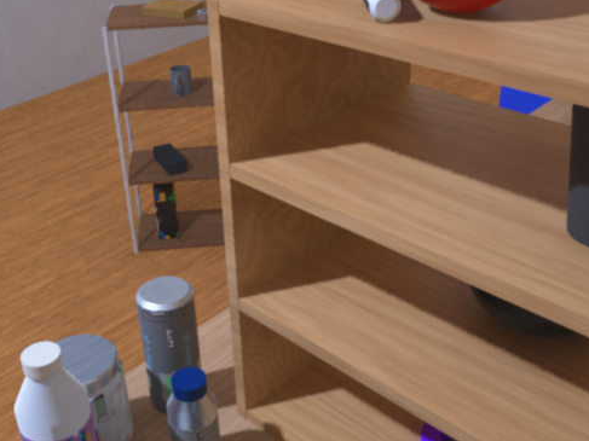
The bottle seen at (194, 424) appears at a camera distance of 661mm.
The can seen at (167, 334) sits 705mm from the camera.
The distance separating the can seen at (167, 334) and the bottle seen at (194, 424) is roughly 88mm.
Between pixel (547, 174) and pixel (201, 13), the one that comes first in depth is pixel (547, 174).
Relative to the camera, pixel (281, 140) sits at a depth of 651mm.
